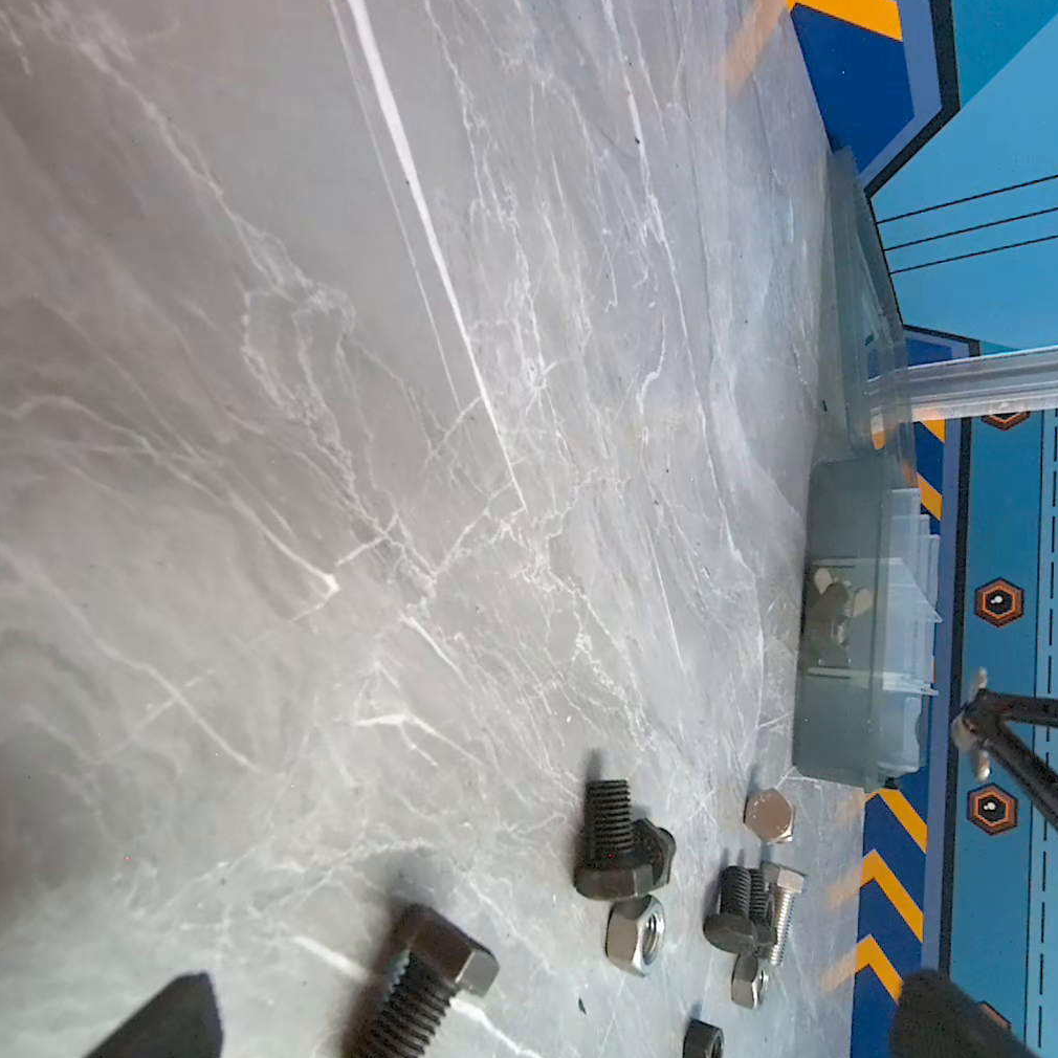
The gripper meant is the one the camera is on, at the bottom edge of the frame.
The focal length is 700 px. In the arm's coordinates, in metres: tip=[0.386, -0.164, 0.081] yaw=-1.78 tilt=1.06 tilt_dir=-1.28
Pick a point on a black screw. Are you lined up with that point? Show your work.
Black screw: pixel (448, 967)
Spot straight below the gripper: (243, 900)
Error right in the image ≈ 0.035 m
Error up in the image ≈ -0.022 m
Image right, in the arm's axes = (cos(yaw), sin(yaw)) = (cos(-1.78), sin(-1.78)) = (-0.208, -0.978)
Image up, in the arm's axes = (-sin(yaw), cos(yaw)) = (0.978, -0.208)
Move = error right × image right + error up × image up = 0.035 × (-0.208, -0.978) + (-0.022) × (0.978, -0.208) = (-0.029, -0.030) m
Goal = tip + move = (0.386, -0.164) + (-0.029, -0.030) = (0.357, -0.194) m
Length of the move = √((-0.029)² + (-0.030)²) = 0.042 m
Lined up (within 0.02 m)? 0.042 ≥ 0.02, so no
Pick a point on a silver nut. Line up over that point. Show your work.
Silver nut: pixel (636, 927)
Spot straight below the gripper: (243, 900)
Error right in the image ≈ 0.140 m
Error up in the image ≈ -0.057 m
Image right, in the arm's axes = (cos(yaw), sin(yaw)) = (cos(-1.78), sin(-1.78)) = (-0.208, -0.978)
Image up, in the arm's axes = (-sin(yaw), cos(yaw)) = (0.978, -0.208)
Move = error right × image right + error up × image up = 0.140 × (-0.208, -0.978) + (-0.057) × (0.978, -0.208) = (-0.085, -0.125) m
Goal = tip + move = (0.386, -0.164) + (-0.085, -0.125) = (0.301, -0.289) m
Length of the move = √((-0.085)² + (-0.125)²) = 0.151 m
Already lined up (within 0.02 m)? 0.151 ≥ 0.02, so no
